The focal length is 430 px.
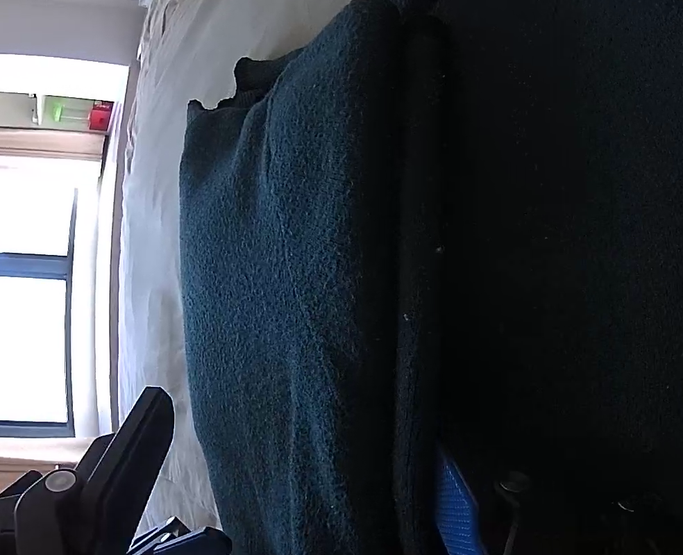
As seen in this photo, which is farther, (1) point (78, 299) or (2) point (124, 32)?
(1) point (78, 299)

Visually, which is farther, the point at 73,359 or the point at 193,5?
the point at 73,359

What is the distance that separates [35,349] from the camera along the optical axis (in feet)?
7.052

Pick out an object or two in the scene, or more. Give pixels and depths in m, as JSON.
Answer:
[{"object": "garment", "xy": [540, 253], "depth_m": 0.099}]

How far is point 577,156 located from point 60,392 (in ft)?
9.412

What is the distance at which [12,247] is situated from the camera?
7.023 ft

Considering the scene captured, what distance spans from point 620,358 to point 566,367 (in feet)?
0.048

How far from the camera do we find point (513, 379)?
105 millimetres

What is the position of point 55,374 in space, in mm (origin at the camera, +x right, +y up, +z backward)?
(-1769, -611, -2203)

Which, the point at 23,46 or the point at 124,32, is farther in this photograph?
the point at 124,32

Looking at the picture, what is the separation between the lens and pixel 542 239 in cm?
9.8

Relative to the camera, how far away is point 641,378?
7.9 cm

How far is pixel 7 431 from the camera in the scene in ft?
6.314

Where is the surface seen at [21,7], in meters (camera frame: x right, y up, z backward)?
(-1.590, 1.435, -1.421)

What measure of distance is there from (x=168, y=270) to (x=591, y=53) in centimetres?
52.0

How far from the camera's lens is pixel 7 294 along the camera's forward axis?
6.844 feet

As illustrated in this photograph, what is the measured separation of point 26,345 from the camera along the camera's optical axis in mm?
2114

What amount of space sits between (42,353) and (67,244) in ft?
2.419
